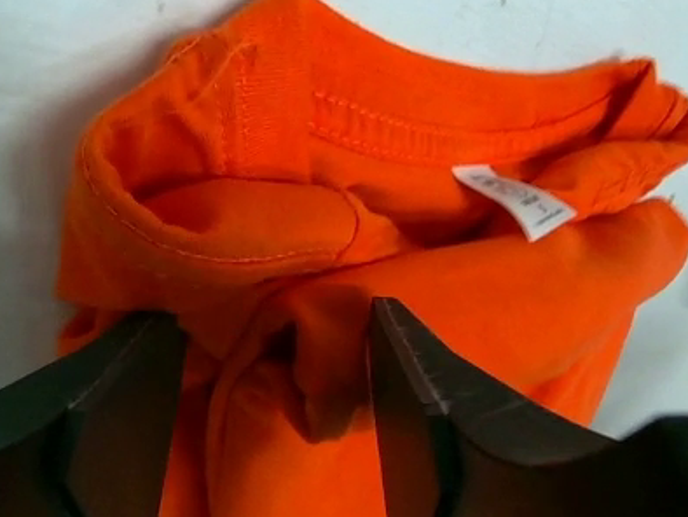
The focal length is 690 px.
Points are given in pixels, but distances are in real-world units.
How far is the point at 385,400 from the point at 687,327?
41.8 cm

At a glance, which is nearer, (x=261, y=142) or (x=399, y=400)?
(x=399, y=400)

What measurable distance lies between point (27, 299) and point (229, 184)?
0.048m

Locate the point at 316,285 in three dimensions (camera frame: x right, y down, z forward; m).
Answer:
(-0.006, 0.006, 0.149)

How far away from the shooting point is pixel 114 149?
123 millimetres

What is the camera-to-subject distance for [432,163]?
196 millimetres

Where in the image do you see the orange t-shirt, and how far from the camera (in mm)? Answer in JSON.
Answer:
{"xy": [330, 175], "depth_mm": 169}

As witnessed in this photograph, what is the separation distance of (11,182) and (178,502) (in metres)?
0.090

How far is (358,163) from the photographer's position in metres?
0.175

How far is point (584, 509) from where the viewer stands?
0.151ft

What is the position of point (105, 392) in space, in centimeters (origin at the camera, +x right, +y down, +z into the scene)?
(-3.2, 1.8, 9.2)

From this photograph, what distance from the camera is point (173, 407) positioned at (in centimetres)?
13.9

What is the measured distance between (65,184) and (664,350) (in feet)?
1.408

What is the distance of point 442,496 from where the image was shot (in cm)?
7.5

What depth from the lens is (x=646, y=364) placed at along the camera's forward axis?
0.447m

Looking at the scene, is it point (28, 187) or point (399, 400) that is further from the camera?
point (28, 187)

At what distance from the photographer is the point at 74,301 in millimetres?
134

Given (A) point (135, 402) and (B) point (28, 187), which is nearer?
(A) point (135, 402)
